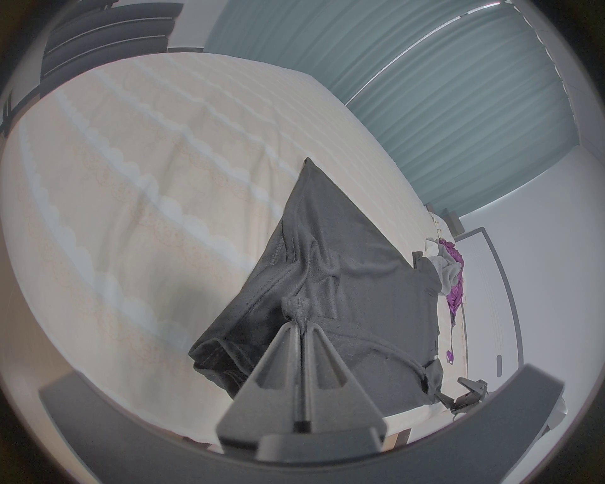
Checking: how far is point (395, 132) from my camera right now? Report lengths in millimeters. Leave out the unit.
1159
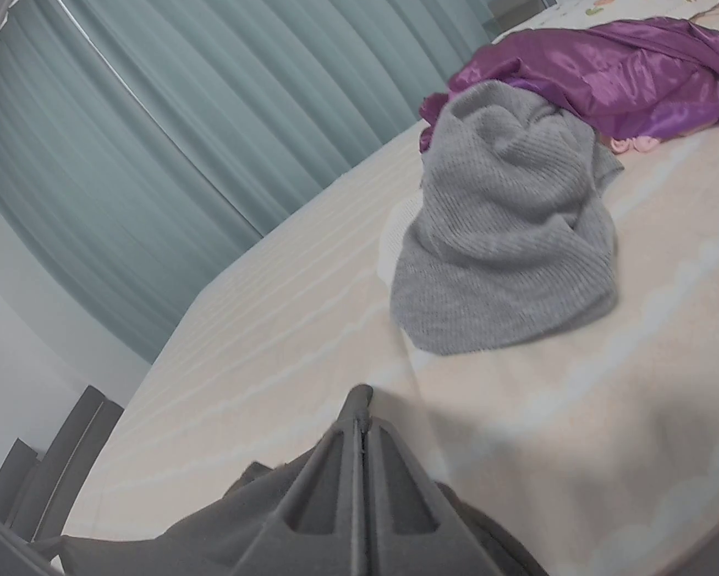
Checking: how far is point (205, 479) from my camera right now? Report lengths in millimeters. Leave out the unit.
239
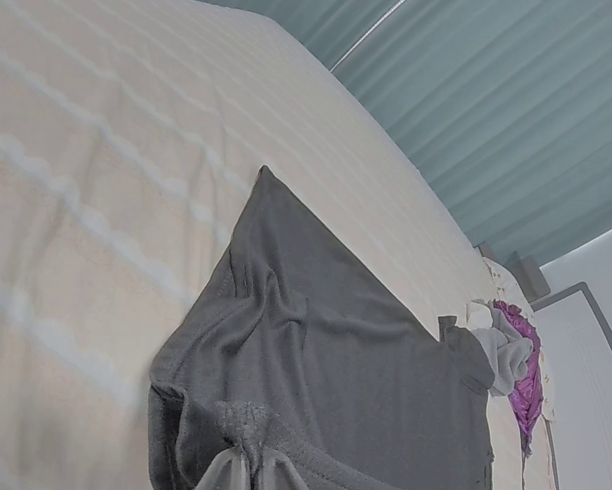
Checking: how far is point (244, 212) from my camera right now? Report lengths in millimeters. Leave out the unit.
298
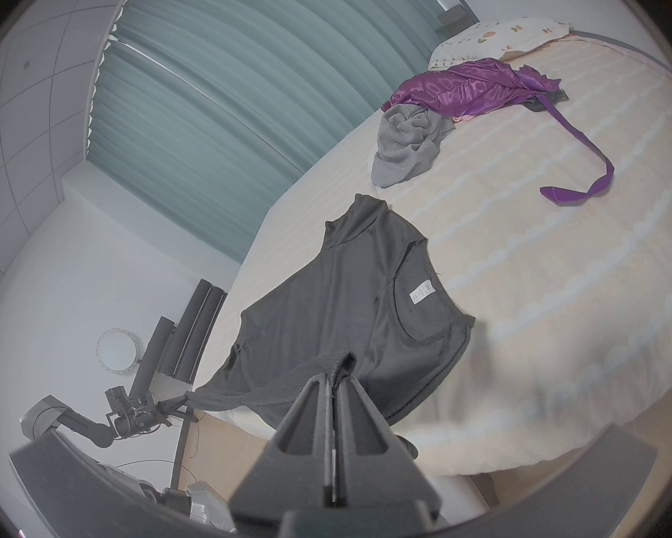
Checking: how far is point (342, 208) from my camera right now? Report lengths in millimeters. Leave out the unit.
550
